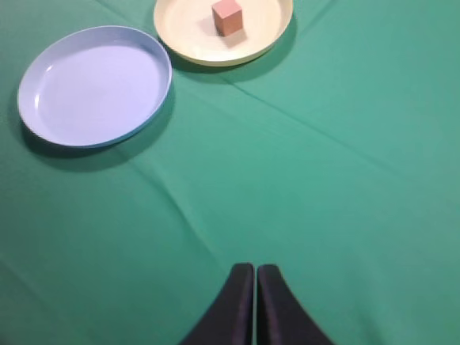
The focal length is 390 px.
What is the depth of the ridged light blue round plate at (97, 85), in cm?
49.1
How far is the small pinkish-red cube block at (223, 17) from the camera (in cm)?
51.1
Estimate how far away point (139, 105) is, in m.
0.486
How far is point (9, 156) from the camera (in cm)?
47.1
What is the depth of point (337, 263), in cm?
40.4
